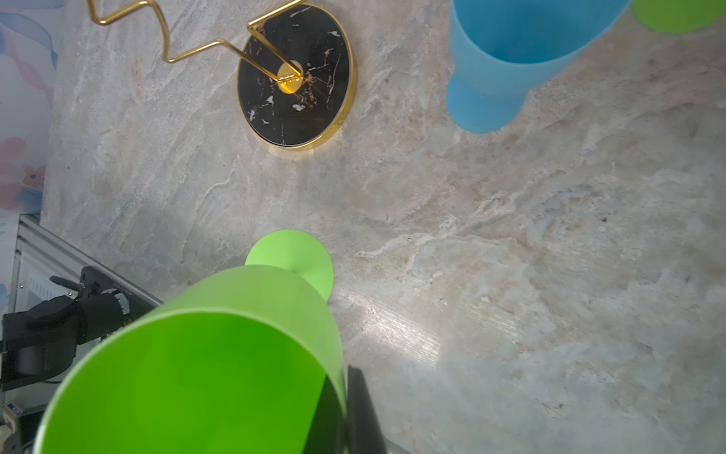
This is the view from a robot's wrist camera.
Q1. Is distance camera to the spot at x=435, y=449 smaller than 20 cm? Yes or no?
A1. no

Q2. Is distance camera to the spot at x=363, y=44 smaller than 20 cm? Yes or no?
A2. no

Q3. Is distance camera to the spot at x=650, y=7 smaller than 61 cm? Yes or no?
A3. yes

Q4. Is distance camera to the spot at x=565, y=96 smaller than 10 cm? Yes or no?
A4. no

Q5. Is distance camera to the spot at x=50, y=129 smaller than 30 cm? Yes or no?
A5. no

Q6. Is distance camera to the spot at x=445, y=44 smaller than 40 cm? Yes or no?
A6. yes

